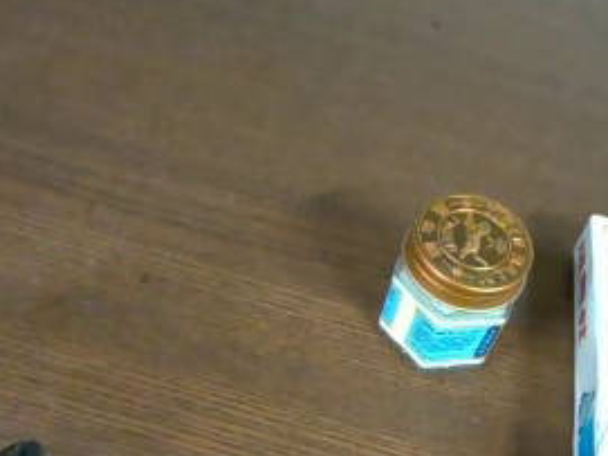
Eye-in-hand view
Is the round gold-coloured disc less than 8 cm wide from edge to edge?
yes

what sideways direction should the round gold-coloured disc move in to be centred in the image horizontally?
left

